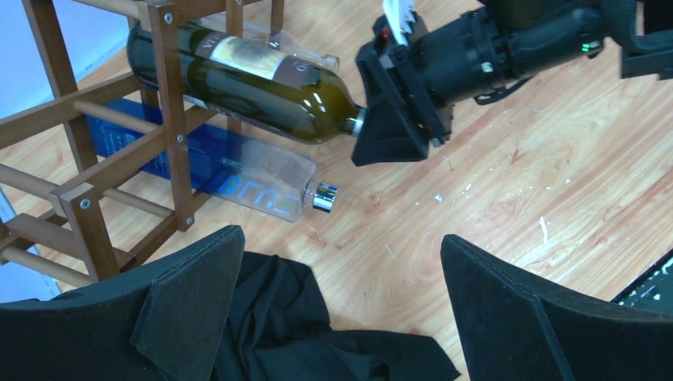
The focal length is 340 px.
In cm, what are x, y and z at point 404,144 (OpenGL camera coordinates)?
(5.2, 4.1, -29.0)

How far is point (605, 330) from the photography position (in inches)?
2.15

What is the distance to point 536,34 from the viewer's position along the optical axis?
8.04 inches

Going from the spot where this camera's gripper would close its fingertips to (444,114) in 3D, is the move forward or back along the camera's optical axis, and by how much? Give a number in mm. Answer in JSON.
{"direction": "forward", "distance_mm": 115}

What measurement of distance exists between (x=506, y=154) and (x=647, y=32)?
10.74 inches

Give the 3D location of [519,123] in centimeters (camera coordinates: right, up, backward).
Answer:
(23.6, 9.4, -45.5)

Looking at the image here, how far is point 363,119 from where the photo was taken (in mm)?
304

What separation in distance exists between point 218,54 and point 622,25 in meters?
0.284

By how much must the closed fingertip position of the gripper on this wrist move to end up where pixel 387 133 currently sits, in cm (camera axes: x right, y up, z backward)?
(3.9, 6.9, -13.9)

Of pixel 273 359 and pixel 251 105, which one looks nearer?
pixel 251 105

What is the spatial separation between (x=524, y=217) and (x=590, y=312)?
0.411m

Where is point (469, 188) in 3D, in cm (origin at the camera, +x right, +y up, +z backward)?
(16.6, 0.7, -44.6)

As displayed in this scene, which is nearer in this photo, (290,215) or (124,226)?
(290,215)

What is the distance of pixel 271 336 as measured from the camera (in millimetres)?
392

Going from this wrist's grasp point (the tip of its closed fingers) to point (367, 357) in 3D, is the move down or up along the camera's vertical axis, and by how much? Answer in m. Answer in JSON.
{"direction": "down", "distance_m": 0.149}

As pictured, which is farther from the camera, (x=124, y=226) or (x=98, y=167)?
(x=124, y=226)

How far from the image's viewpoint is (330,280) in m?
0.442

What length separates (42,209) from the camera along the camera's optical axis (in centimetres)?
48.9

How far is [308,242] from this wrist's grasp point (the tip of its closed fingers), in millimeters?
310

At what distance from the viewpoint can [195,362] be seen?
0.343ft

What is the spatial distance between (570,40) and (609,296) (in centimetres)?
35.6

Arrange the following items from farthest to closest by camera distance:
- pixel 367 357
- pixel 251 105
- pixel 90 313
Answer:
pixel 367 357
pixel 251 105
pixel 90 313

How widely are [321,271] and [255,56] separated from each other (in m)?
0.270

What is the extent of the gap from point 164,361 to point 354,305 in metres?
0.367

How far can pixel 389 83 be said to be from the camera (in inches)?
9.55

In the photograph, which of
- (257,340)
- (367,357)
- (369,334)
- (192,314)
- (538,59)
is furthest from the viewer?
(369,334)

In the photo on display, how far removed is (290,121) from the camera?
0.297 m
